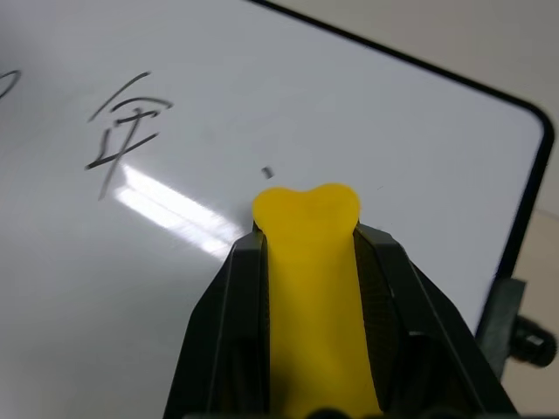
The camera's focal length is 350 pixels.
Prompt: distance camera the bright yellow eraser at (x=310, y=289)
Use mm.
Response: 93 millimeters.

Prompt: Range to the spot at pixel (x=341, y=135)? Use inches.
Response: 5.6 inches.

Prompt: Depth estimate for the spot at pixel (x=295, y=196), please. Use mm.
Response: 105 millimeters.

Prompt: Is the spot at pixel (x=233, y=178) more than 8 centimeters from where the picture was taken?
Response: Yep.

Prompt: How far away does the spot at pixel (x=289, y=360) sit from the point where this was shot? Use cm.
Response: 8.8 centimeters.

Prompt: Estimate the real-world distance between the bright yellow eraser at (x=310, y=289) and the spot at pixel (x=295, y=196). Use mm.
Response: 28 millimeters.

